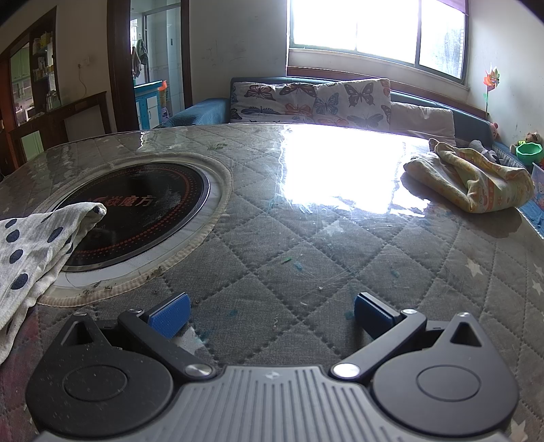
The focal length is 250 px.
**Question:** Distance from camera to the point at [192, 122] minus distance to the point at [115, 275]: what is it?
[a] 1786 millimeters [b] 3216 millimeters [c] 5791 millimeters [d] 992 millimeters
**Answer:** [d] 992 millimeters

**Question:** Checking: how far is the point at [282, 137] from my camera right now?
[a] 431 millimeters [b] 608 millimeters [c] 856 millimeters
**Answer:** [a] 431 millimeters

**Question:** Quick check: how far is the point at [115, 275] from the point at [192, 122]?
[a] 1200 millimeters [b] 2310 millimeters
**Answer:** [a] 1200 millimeters

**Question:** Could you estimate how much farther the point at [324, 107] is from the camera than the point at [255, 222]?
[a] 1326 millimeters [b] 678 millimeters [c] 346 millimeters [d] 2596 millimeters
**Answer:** [a] 1326 millimeters

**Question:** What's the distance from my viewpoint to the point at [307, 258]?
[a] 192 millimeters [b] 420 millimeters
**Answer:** [a] 192 millimeters

